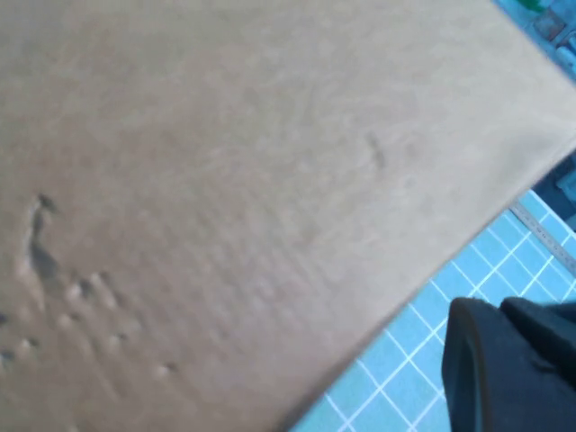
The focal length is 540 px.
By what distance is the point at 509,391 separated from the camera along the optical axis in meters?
0.081

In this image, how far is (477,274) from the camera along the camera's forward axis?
0.565 meters

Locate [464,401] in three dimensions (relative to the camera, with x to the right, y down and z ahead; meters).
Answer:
(0.034, 0.033, 0.102)

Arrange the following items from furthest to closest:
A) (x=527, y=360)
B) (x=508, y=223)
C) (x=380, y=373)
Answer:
(x=508, y=223)
(x=380, y=373)
(x=527, y=360)

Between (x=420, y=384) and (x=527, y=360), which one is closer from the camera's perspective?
(x=527, y=360)

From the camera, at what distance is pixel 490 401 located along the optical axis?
0.079 meters

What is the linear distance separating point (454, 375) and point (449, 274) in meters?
0.458

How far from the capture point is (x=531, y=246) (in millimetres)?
630

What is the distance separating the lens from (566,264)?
2.100ft

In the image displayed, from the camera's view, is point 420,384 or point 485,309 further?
point 420,384

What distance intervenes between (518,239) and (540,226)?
0.179ft

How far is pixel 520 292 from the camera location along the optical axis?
578 mm

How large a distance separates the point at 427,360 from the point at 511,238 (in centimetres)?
22.2

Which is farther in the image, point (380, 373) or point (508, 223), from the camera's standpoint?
point (508, 223)

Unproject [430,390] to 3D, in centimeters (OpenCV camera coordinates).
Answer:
(12.5, 14.0, 46.2)

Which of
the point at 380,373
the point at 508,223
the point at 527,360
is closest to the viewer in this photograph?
the point at 527,360

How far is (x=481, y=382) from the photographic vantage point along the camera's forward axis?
0.085 m

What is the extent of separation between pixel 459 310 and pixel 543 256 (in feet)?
1.902

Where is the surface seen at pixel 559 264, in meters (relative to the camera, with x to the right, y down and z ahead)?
(0.319, 0.047, 0.634)

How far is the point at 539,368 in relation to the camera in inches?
3.49

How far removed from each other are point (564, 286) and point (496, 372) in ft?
1.967

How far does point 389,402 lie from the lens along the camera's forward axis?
1.437 feet
